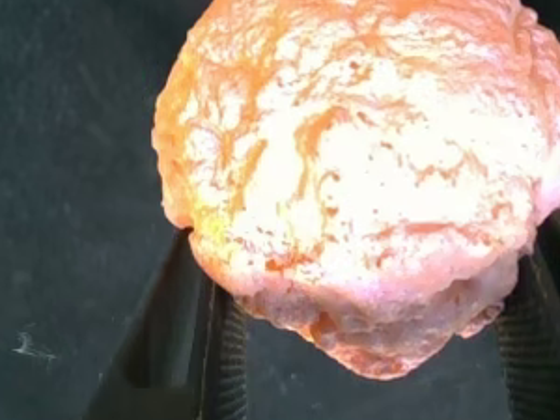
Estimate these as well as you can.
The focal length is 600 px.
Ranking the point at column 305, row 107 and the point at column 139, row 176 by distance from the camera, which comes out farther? the point at column 139, row 176
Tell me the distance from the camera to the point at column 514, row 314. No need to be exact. approximately 9 cm
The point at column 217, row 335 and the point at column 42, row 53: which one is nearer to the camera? the point at column 217, row 335
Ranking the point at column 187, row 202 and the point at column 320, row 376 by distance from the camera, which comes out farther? the point at column 320, row 376
